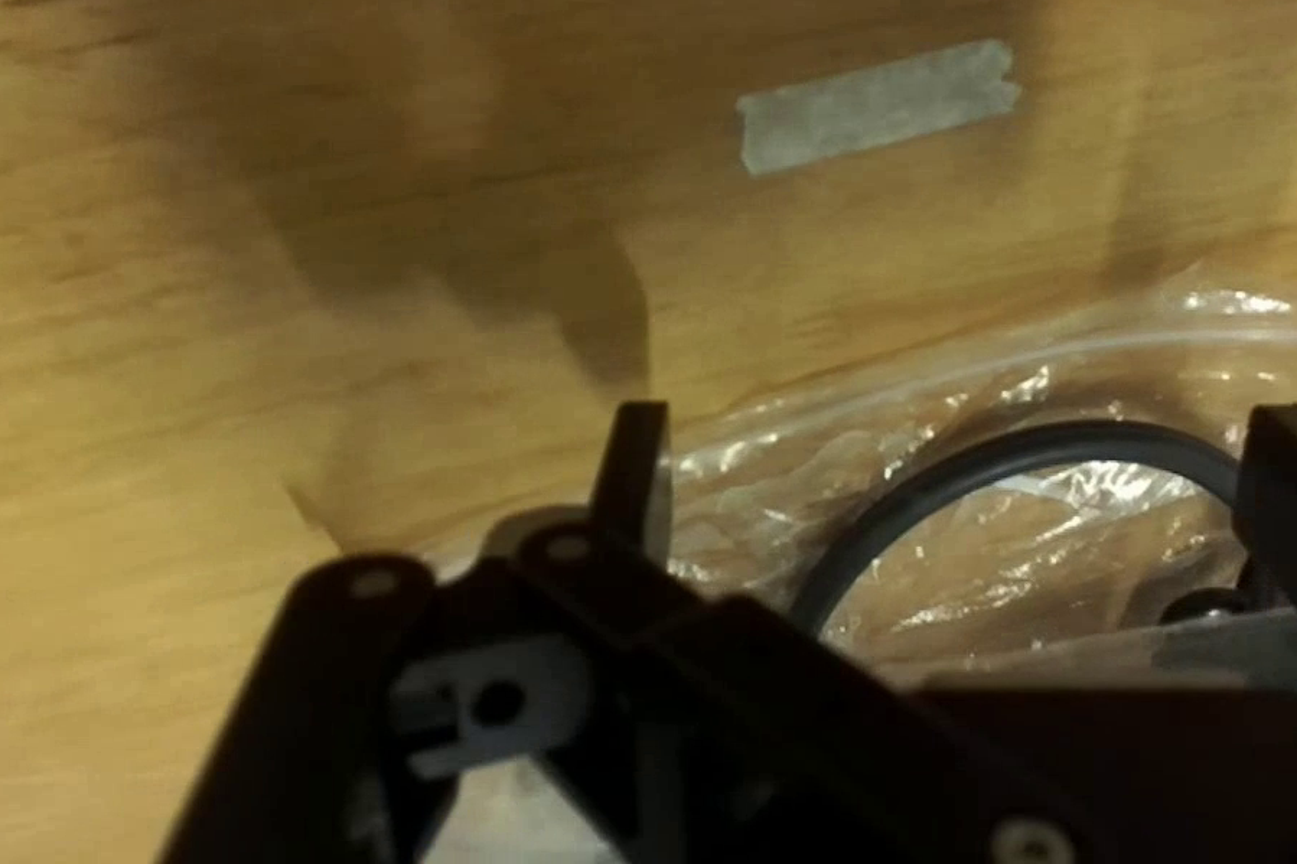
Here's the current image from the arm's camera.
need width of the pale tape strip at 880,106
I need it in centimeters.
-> 1.2 cm
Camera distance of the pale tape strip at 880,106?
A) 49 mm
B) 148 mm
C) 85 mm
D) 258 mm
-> B
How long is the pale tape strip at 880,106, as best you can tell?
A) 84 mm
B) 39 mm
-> B
